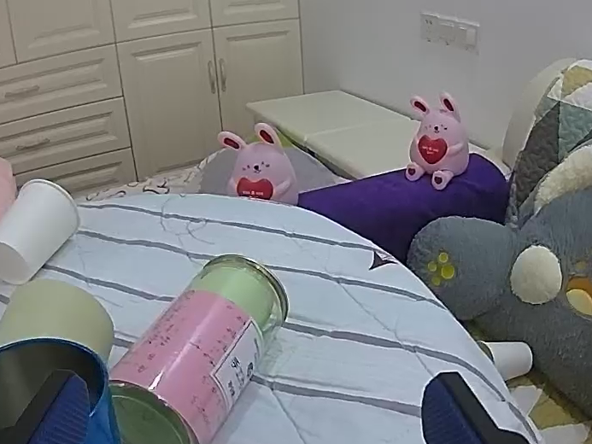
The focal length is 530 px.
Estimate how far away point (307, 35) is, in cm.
209.3
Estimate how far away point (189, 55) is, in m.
2.02
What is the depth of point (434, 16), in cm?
134.8
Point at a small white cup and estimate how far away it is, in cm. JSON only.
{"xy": [37, 225], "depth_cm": 45.5}
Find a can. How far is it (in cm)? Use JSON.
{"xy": [174, 388], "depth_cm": 25.4}
